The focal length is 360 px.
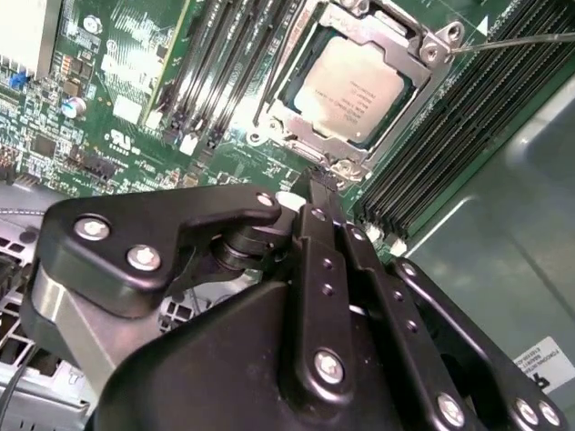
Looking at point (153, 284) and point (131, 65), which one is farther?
point (131, 65)

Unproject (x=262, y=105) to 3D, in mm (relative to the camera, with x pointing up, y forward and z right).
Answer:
(57, 184, -13)

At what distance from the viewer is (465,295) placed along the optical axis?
179 millimetres

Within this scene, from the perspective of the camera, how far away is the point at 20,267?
200mm

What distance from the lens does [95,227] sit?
0.072 m

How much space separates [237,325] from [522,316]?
132mm

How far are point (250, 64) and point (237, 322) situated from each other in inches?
5.50

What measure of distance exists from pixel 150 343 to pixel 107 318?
13 mm

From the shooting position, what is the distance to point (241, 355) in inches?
2.58

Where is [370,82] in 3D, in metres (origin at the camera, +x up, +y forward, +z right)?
(0.064, 0.172, 0.040)

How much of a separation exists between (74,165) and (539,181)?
0.251m

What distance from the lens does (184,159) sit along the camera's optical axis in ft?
0.680

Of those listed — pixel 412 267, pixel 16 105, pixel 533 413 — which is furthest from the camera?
pixel 16 105

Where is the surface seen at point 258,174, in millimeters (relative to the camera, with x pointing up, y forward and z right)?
(24, 211, -17)

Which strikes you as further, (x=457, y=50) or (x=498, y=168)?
(x=498, y=168)

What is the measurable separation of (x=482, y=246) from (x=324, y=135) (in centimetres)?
9.9

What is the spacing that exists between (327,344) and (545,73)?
183mm

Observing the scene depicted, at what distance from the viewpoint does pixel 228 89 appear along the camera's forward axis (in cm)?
18.1

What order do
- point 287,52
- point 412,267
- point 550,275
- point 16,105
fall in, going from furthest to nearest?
point 16,105 → point 287,52 → point 550,275 → point 412,267

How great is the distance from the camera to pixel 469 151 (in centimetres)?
19.7

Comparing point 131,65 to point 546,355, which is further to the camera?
point 131,65

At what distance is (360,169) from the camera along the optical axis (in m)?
0.202

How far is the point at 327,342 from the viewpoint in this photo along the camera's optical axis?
0.068 metres
